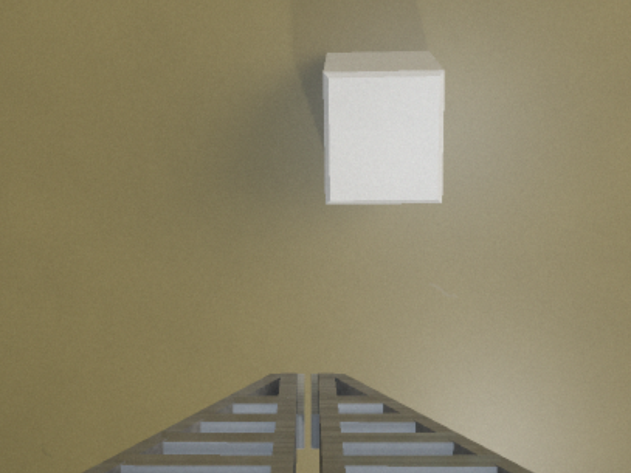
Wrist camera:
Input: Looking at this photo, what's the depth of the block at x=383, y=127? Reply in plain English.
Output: The depth is 211 millimetres.
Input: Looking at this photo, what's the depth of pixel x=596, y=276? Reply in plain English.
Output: The depth is 265 millimetres.
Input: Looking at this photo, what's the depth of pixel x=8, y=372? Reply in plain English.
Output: The depth is 281 millimetres.
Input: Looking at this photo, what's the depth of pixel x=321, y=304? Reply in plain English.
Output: The depth is 271 millimetres.
